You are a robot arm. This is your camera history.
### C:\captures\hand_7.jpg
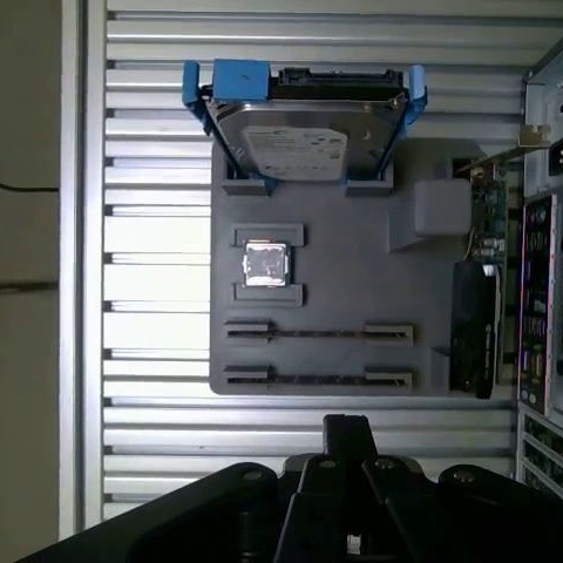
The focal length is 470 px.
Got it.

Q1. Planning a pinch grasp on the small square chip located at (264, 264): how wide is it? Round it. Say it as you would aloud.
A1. four centimetres

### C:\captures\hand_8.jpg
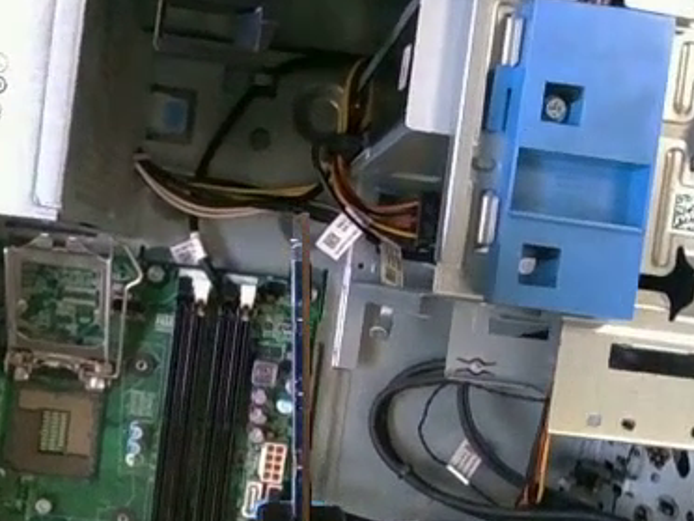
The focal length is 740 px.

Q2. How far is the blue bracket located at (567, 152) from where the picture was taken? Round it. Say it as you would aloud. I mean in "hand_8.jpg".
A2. nineteen centimetres

